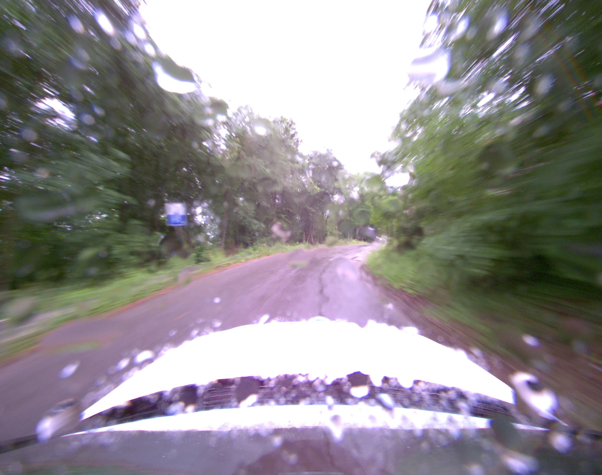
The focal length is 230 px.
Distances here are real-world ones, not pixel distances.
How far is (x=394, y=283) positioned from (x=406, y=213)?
219 inches

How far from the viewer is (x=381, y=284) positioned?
7176 mm

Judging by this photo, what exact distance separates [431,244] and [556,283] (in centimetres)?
176

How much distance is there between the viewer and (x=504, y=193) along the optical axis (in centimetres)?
418

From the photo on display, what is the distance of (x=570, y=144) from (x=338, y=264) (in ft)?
35.2

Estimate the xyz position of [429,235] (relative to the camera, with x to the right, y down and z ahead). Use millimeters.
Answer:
(2637, -4, 4787)

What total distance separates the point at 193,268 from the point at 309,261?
7.01 meters

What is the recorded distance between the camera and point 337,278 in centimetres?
834

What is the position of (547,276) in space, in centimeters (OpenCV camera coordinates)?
(394, 65, 366)

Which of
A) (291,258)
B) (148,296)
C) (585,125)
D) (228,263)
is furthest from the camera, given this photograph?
(291,258)

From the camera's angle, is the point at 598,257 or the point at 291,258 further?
the point at 291,258

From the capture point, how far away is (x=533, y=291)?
11.7 ft

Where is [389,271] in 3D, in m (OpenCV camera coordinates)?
(2.85, 1.18, 7.66)

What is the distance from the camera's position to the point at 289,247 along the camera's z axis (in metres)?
24.7

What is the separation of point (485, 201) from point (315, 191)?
85.2ft

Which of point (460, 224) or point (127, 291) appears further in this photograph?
point (127, 291)

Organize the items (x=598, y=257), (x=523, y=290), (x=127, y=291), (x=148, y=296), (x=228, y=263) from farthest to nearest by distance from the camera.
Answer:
1. (x=228, y=263)
2. (x=148, y=296)
3. (x=127, y=291)
4. (x=523, y=290)
5. (x=598, y=257)

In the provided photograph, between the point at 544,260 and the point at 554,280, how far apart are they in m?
0.97

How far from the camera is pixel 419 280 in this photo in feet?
19.8

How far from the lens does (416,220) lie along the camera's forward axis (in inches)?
415

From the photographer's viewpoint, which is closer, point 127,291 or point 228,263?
point 127,291

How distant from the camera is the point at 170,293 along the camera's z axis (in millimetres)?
6414

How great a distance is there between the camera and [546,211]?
3.10 metres
